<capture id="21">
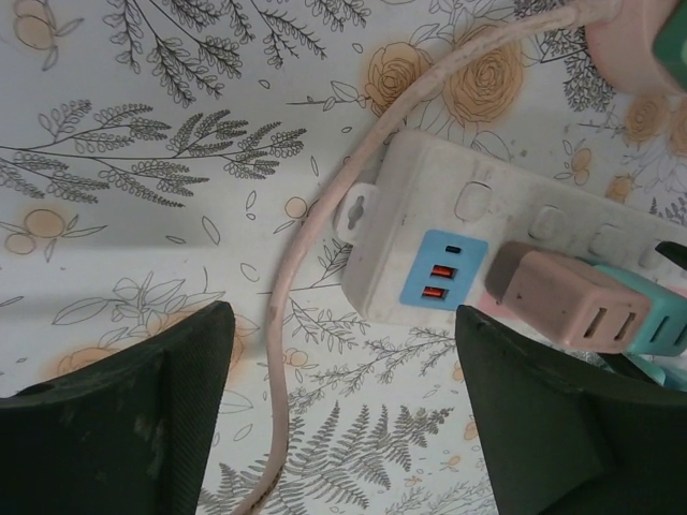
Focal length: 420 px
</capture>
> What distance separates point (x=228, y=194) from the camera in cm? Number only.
16.3
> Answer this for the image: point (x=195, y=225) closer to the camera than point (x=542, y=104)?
yes
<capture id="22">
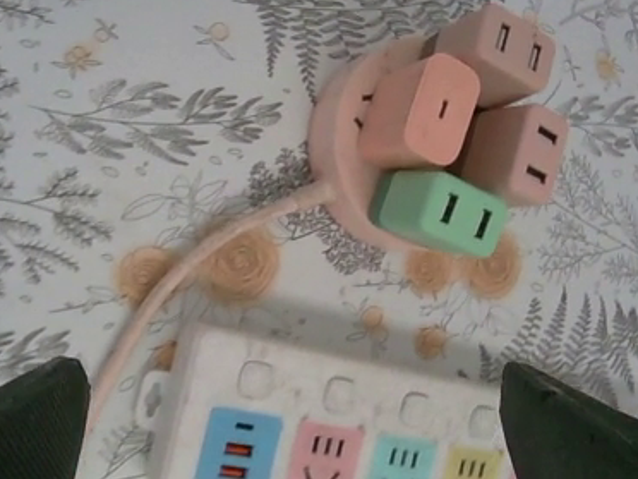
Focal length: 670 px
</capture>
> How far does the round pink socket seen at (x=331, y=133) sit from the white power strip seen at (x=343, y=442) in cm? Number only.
14.1
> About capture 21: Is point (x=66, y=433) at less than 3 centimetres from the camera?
no
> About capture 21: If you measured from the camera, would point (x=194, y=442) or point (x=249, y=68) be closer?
point (x=194, y=442)
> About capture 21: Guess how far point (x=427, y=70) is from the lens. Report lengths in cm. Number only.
16.9
